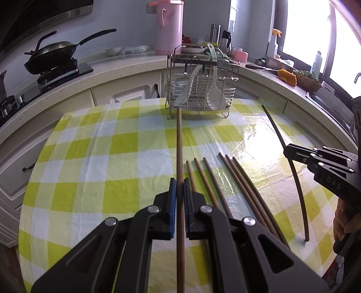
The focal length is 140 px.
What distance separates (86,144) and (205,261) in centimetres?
30.3

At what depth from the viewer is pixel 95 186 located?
18.9 cm

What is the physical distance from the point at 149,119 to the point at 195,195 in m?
0.261

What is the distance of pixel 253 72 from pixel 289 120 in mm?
253

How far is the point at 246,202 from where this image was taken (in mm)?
186

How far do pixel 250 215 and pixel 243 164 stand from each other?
0.098m

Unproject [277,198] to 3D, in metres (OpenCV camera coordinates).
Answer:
(0.170, 0.088, 0.187)

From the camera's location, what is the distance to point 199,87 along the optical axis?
0.284 meters

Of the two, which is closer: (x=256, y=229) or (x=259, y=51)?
(x=256, y=229)

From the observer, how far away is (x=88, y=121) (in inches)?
12.23

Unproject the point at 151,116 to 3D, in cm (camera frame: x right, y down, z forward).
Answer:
(-7.1, -7.8, 33.1)

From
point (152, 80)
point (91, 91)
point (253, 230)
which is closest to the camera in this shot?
point (253, 230)

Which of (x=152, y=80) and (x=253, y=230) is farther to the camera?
(x=152, y=80)

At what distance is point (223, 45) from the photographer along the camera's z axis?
63.9 cm

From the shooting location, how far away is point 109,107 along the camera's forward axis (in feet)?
1.191

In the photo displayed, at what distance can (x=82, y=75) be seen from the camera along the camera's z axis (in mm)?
353

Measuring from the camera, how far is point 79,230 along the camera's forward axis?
13.3 cm
